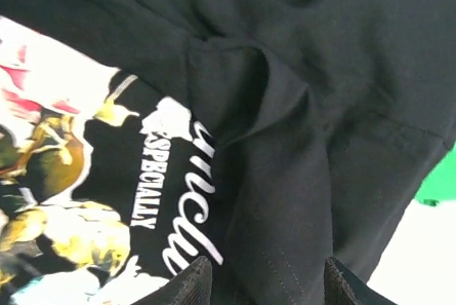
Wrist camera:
Q1. For lining up with the black cloth at 334,77, which lateral direction is correct for the gripper?
A1. right

Q2. in the frame, does the black t-shirt at 252,116 sit left or right of the black cloth at 334,77?
A2. left

